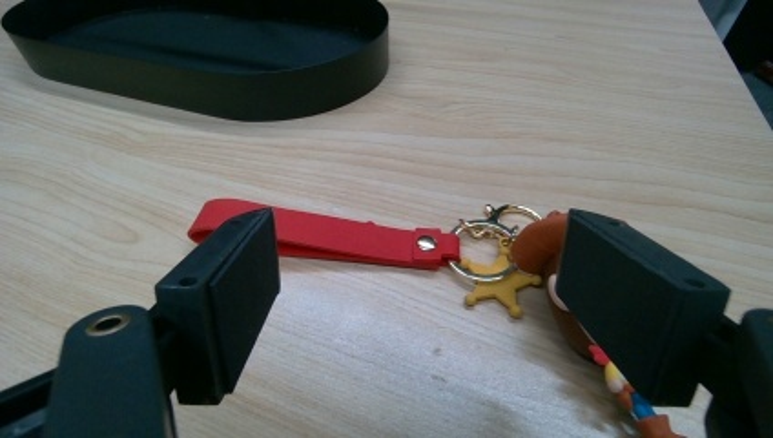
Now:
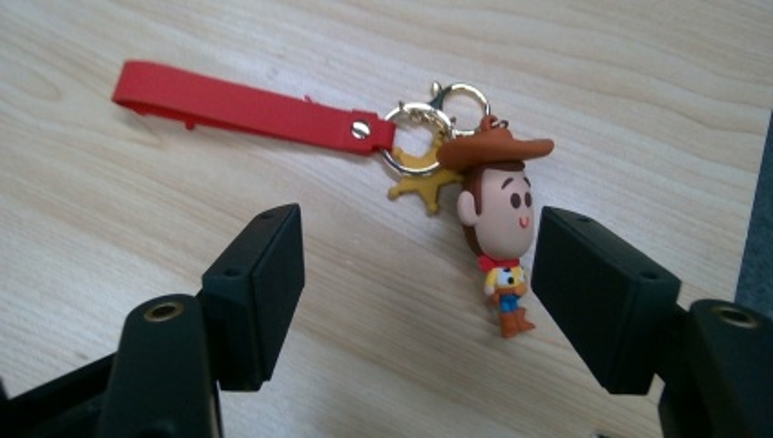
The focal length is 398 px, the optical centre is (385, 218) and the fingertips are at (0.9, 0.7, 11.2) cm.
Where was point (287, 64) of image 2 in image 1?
[347, 202]
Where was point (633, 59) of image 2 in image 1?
[659, 178]
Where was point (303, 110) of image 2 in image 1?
[368, 231]
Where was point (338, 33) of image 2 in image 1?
[390, 178]
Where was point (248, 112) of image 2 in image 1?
[317, 233]
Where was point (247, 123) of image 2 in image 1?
[315, 243]
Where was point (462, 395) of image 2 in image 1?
out of view
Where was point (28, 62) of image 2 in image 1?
[115, 217]
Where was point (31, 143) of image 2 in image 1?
[100, 279]
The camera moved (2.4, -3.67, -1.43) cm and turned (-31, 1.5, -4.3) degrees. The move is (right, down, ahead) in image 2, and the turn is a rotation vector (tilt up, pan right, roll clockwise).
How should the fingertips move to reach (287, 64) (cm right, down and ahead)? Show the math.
Match in image 1: (347, 202)
Lens distortion: small
Without the rotation = (347, 202) rotated by (31, -1.5, 4.3) degrees = (339, -48)
Shift in y = -48 - 64 = -112 px
Pixels from centre = -48 - 218 = -266 px
Depth = (focal length * move down - pixels from centre * move ahead) / shift = (398 * (-3.67) - (-266) * (-1.43)) / (-112) = (-1460.66 - 380.38) / (-112) = -1841.04 / (-112) = 16.4 cm
Right of the camera = (x - centre x) * depth / focal length = (287 - 385) * 16.4 / 398 = -4.0 cm
Down from the camera = (y - centre y) * depth / focal length = (64 - 218) * 16.4 / 398 = -6.3 cm
Offset = (right, down, depth) - fingertips = (-4.0, -6.3, 16.4) - (0.9, 0.7, 11.2) = (-4.9, -7.0, 5.2) cm
Would the fingertips close on that exact spot? no
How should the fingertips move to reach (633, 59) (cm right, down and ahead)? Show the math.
Match in image 1: (659, 178)
Lens distortion: small
Without the rotation = (659, 178) rotated by (31, -1.5, 4.3) degrees = (713, -47)
Shift in y = -47 - 59 = -106 px
Pixels from centre = -47 - 218 = -265 px
Depth = (focal length * move down - pixels from centre * move ahead) / shift = (398 * (-3.67) - (-265) * (-1.43)) / (-106) = (-1460.66 - 378.95) / (-106) = -1839.61 / (-106) = 17.4 cm
Right of the camera ≈ 11.0 cm
Down from the camera ≈ -7.0 cm
Offset = (right, down, depth) - fingertips = (11.0, -7.0, 17.4) - (0.9, 0.7, 11.2) = (10.1, -7.7, 6.2) cm
Would the fingertips close on that exact spot? no
